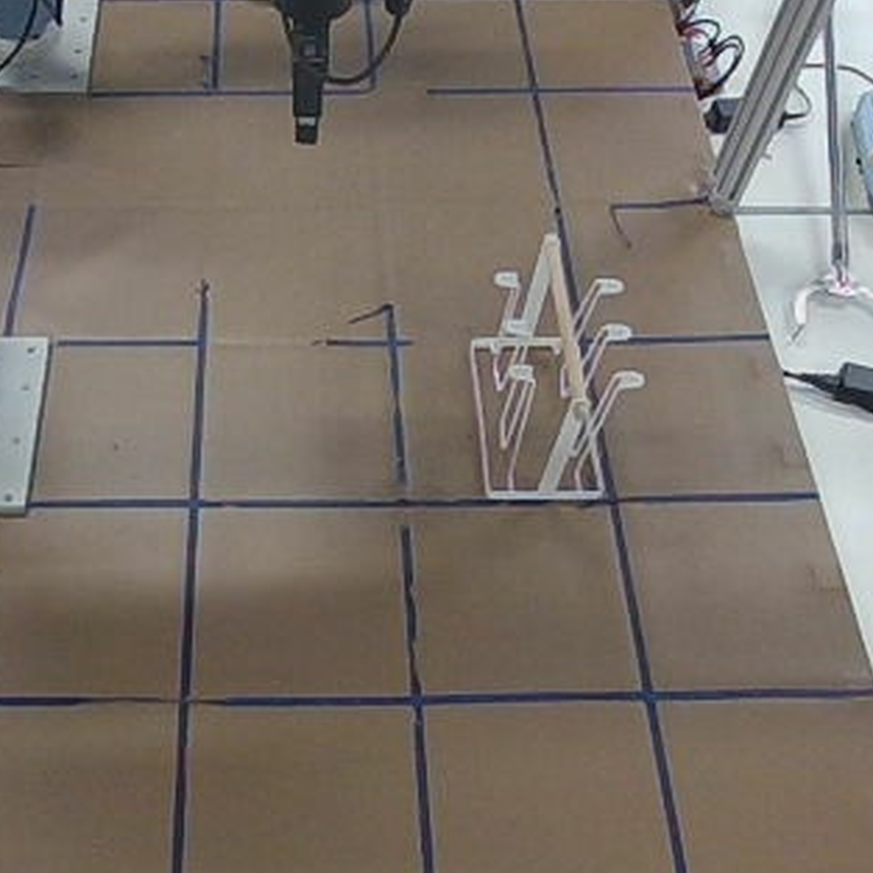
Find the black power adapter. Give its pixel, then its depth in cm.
(868, 380), 132.4 cm
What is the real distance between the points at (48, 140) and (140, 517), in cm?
66.2
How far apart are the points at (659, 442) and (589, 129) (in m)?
0.554
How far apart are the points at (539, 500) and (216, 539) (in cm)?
37.1
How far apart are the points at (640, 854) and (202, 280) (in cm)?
86.9
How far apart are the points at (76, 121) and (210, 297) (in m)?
0.400
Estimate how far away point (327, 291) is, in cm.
134.1
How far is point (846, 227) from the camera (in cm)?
147.8
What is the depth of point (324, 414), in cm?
124.0
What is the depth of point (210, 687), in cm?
106.9
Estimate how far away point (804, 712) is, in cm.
104.8
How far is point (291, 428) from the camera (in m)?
1.233
